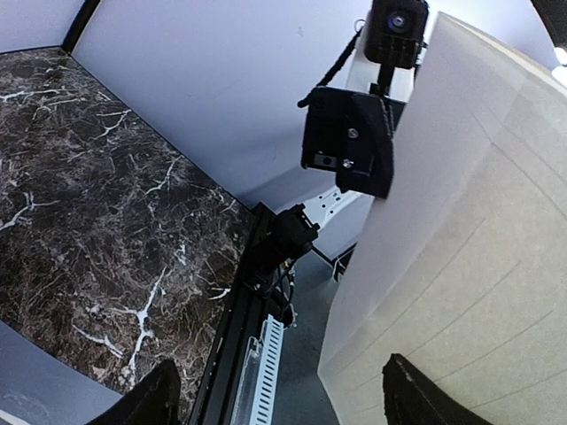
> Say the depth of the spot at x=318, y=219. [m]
approx. 0.552 m
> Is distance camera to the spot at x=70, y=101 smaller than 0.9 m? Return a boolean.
true
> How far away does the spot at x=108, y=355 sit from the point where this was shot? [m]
approx. 0.293 m
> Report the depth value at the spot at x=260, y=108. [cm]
approx. 69.7 cm
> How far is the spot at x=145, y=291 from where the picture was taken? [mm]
approx. 394 mm
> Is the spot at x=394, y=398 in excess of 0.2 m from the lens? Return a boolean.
false
